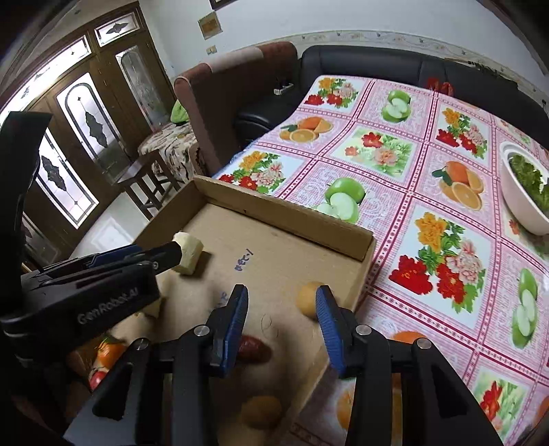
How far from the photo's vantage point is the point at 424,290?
0.140 m

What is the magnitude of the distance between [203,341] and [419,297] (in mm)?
157

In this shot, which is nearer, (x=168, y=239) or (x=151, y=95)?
(x=168, y=239)

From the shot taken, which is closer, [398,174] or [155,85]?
[398,174]

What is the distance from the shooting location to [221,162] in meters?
1.261

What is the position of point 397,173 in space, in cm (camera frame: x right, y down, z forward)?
(14.1, -7.6, 21.7)

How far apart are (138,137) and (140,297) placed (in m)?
3.149

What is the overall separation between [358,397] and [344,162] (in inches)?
9.76

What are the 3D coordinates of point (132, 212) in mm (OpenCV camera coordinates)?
(-1591, -257, 1873)

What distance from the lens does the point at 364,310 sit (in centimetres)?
14.6

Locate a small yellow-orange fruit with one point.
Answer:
(309, 298)

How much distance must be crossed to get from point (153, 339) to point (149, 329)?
1.2cm

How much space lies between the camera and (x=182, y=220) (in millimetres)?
227

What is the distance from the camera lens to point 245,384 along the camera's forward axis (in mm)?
124

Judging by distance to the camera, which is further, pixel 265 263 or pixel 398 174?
pixel 398 174

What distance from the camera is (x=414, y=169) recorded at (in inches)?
8.49

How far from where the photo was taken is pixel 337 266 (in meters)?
0.169

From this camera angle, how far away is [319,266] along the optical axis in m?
0.172
